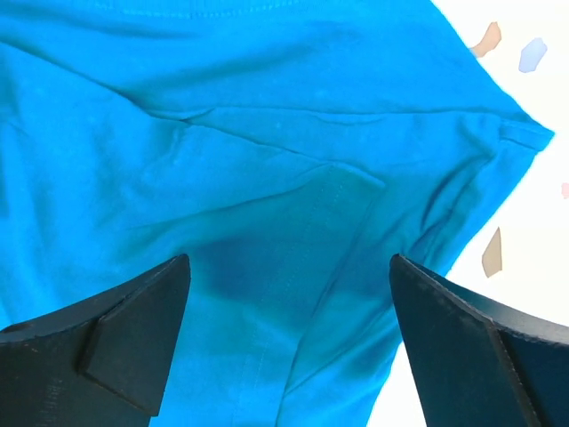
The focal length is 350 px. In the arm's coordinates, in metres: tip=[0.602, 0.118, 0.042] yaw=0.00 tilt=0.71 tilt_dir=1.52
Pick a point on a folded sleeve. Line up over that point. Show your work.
Folded sleeve: pixel (356, 213)
Going straight down, the gripper lands at: (287, 251)
Error right in the picture: about 0.032 m
Error up in the picture: about 0.018 m
Picture right, in the arm's axes = (cos(yaw), sin(yaw)) = (cos(0.00), sin(0.00)) = (1.000, 0.000)
Picture up, in the arm's axes = (-sin(yaw), cos(yaw)) = (0.000, 1.000)
Move = error right * picture right + error up * picture up = 0.032 * (1.000, 0.000) + 0.018 * (0.000, 1.000) = (0.032, 0.018) m
Goal = tip + move = (0.602, 0.118) + (0.032, 0.018) = (0.634, 0.136) m
Length of the move = sqrt(0.032^2 + 0.018^2) = 0.037 m
Lined up before the move (within 0.02 m)? 0.037 >= 0.02, so no
